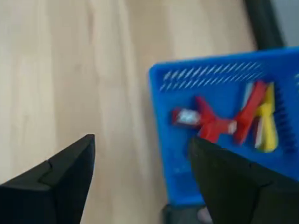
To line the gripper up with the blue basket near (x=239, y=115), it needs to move 11.2 cm to the right.
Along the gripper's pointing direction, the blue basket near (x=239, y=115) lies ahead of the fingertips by 10.6 cm.
